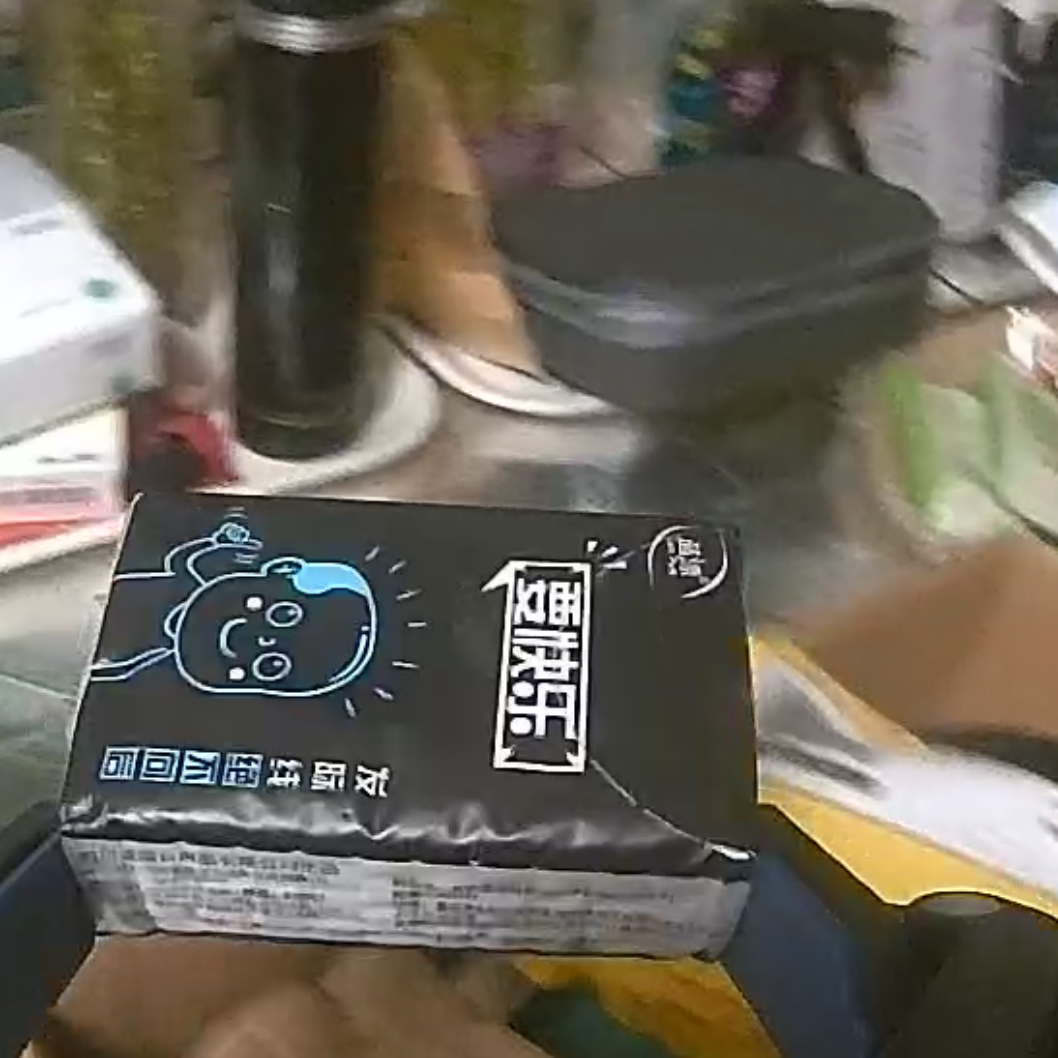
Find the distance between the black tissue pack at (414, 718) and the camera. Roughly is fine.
I'd say 14cm.
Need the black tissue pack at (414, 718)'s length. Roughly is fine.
Looks like 7cm.
